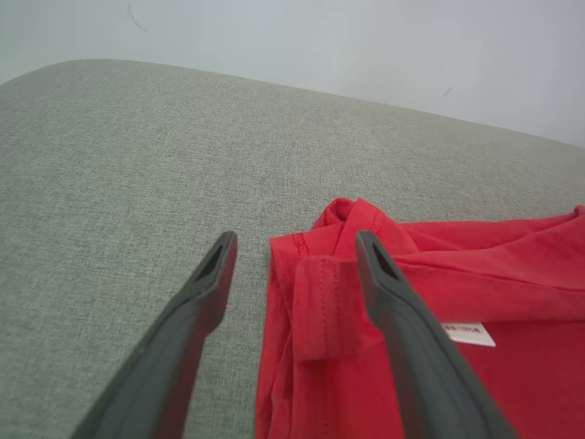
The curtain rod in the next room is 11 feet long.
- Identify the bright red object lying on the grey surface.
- It is a piece of red fabric that looks like a garment.
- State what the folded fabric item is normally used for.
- Wearing as clothing
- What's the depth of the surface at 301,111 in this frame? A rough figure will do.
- 29 cm
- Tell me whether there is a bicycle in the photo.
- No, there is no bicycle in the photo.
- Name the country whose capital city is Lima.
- Lima is the capital of Peru.
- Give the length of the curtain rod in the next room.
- 11 feet
